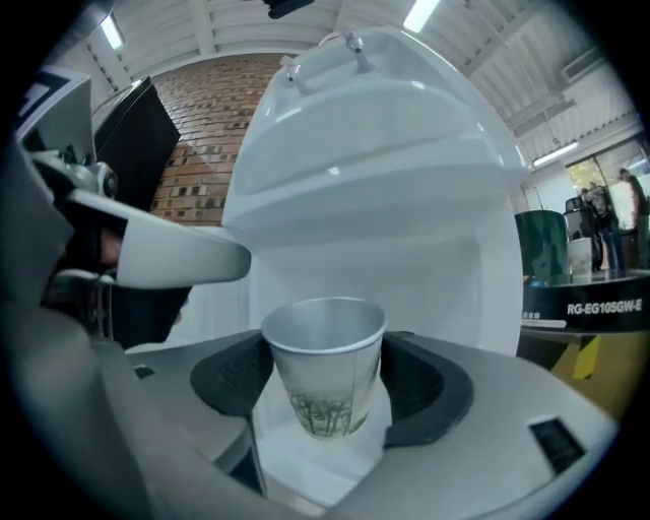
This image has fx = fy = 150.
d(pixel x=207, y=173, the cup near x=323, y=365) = 0.845 m
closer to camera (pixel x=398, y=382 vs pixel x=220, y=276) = Pixel x=398, y=382
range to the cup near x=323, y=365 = 0.056 m
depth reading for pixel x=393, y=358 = 0.067 m
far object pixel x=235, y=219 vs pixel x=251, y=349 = Pixel x=235, y=219
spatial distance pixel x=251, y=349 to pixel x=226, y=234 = 0.165 m
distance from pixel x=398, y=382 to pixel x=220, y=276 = 0.117 m
